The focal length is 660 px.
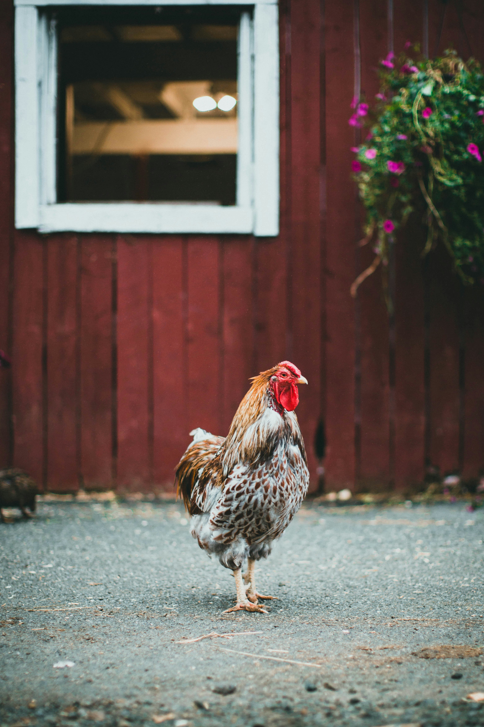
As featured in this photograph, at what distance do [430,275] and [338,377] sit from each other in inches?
40.9

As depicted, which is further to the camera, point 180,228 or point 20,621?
point 180,228

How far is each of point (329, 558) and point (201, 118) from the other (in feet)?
12.0

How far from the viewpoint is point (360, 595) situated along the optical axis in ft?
9.46

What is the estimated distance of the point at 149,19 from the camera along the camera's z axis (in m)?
5.21

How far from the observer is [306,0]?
5.03m

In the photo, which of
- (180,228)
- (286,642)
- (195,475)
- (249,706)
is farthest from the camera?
(180,228)

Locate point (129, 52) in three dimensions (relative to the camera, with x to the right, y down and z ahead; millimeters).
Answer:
(-901, -2486, 5366)

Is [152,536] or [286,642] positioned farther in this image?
[152,536]

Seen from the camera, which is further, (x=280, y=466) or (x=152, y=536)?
(x=152, y=536)

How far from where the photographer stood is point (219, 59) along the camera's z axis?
526 cm

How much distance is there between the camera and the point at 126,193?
5416 millimetres

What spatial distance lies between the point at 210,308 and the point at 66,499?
1.80m

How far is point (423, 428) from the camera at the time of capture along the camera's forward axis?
4994 mm

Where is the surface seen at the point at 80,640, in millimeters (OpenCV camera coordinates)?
(-581, 994, 2350)

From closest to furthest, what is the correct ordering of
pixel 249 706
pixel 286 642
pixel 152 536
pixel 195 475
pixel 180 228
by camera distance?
pixel 249 706 < pixel 286 642 < pixel 195 475 < pixel 152 536 < pixel 180 228

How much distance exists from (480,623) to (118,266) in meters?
3.58

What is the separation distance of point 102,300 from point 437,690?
3820mm

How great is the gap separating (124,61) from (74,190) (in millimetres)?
1120

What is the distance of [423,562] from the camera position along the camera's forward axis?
3.40m

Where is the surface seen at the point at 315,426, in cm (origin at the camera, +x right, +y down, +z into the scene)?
(56, 47, 499)

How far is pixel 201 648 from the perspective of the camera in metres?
2.26

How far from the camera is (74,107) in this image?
535 centimetres
